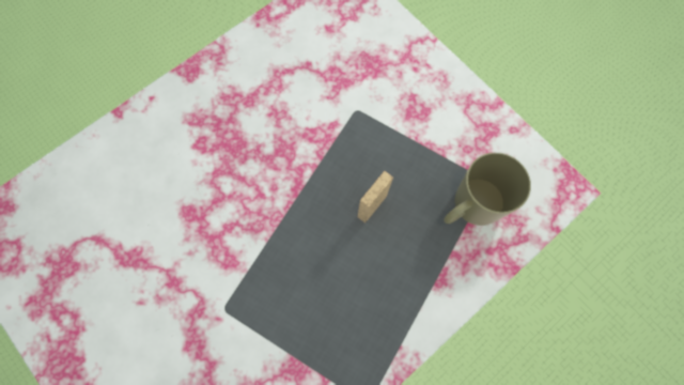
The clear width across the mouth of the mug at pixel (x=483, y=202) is 7.8 cm.
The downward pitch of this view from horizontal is 72 degrees.
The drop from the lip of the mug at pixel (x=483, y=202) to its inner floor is 8.5 cm.
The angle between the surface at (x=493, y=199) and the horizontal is 0 degrees.
